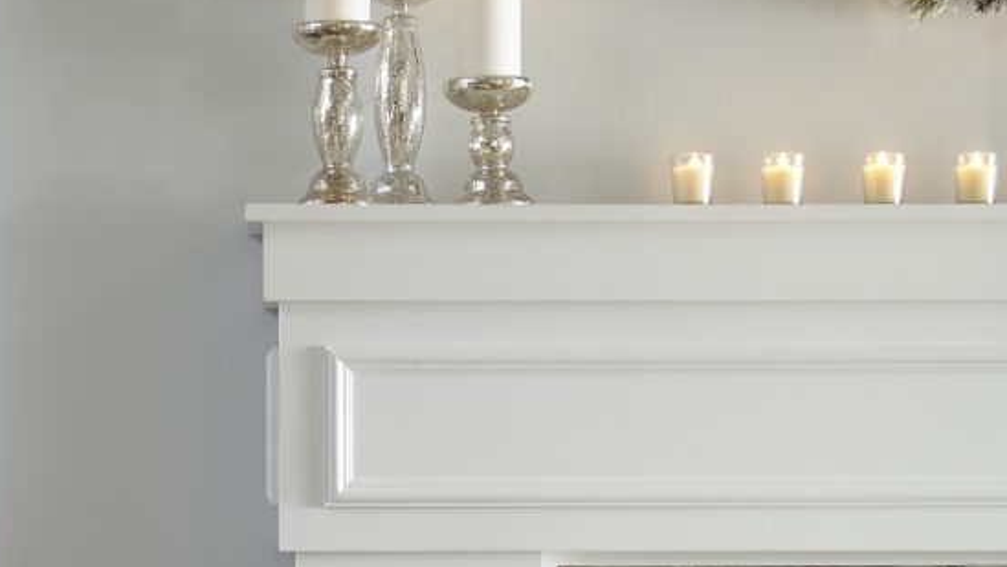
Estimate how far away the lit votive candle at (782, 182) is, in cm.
233.7
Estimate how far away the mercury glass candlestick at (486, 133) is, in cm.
237.5
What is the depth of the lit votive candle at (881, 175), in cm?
233.0
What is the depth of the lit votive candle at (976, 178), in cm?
232.8
